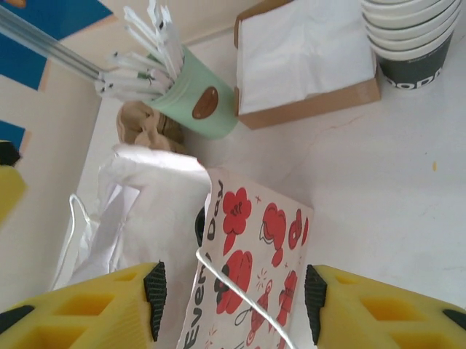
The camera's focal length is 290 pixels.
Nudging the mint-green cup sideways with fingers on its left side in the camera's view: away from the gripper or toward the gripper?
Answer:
toward the gripper
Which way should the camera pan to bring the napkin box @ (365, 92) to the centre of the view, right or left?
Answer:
right
